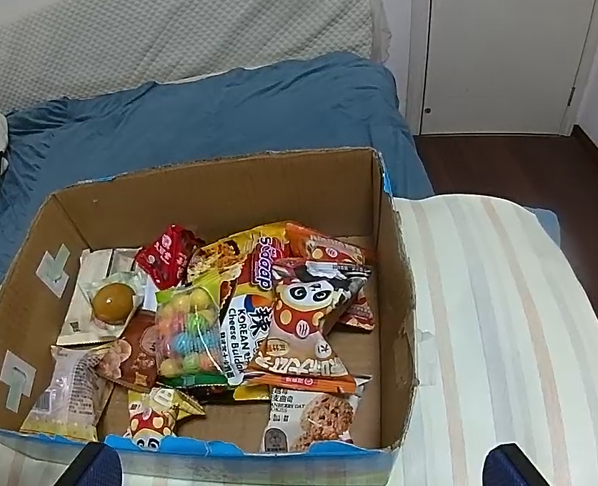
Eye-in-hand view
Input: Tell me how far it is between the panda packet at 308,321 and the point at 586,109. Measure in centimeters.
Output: 207.2 centimeters
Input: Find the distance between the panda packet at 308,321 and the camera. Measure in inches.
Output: 11.4 inches
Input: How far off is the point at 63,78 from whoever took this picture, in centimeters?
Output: 139.9 centimeters
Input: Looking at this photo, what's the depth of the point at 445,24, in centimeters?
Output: 147.7 centimeters
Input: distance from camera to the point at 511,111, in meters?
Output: 1.777 meters
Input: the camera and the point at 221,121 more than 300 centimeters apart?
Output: no
